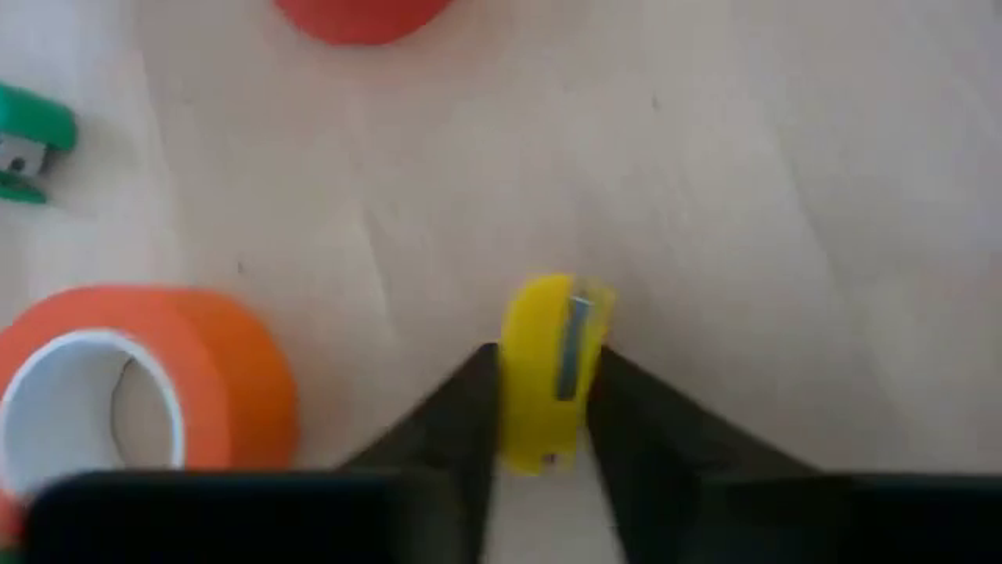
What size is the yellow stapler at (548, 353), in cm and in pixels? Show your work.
Actual size: about 4.0 cm
Edges: (523, 471), (566, 275)
Size in the image = sqrt((566 - 523)^2 + (471 - 275)^2) = 201 px
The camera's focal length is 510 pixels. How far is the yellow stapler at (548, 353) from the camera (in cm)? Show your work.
Distance = focal length * actual size / size in the image = 510 * 4.0 / 201 = 10.1 cm
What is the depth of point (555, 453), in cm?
10.1
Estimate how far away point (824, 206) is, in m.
0.10
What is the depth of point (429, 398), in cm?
7.8
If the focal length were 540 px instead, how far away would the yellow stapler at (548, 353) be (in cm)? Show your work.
Distance = focal length * actual size / size in the image = 540 * 4.0 / 201 = 10.7 cm
